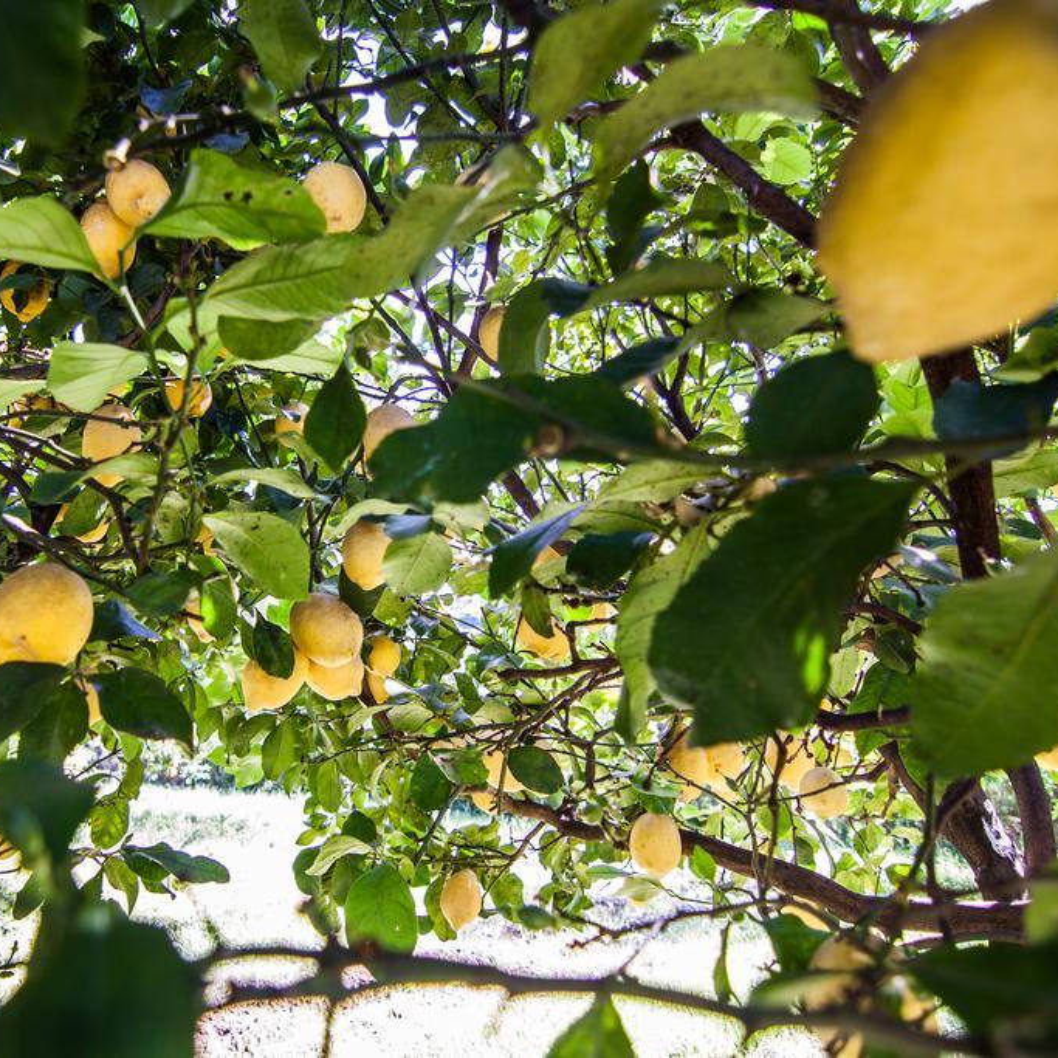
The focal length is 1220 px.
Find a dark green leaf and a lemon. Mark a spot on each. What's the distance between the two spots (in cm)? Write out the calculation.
Dark green leaf: pixel (773, 604), depth ≈ 41.9 cm
Lemon: pixel (37, 615), depth ≈ 68.5 cm
Offset across the image ≈ 32.1 cm
Depth offset = 68.5 − 41.9 = 26.6 cm
Straight-line distance = √(offset across the image² + depth offset²) = √(32.1² + 26.6²) = 41.7 cm
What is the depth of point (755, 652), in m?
0.418
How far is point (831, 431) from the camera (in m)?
0.432
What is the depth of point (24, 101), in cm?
31.7
